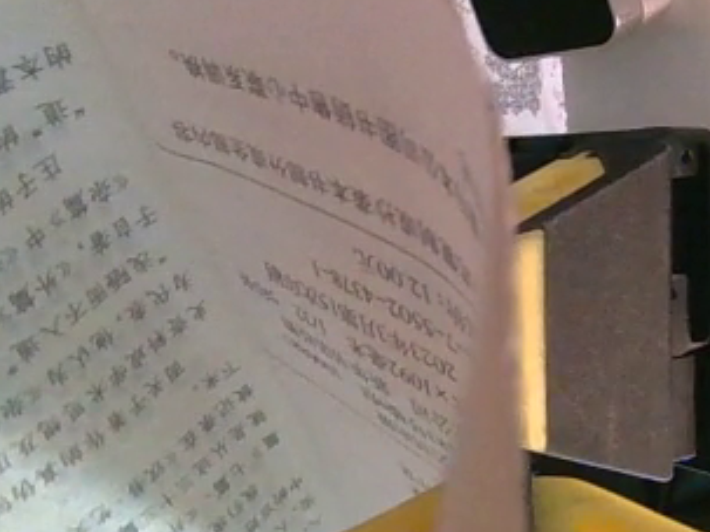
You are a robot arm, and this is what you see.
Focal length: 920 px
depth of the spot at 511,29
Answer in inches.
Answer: 8.0in, roughly.
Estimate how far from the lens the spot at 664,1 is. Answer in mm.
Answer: Close to 183mm.
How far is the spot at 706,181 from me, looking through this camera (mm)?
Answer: 163mm or so.
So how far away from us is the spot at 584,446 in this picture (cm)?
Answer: Close to 14.5cm.
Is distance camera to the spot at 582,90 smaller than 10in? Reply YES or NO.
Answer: YES.
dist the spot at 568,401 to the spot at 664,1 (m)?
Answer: roughly 0.093m
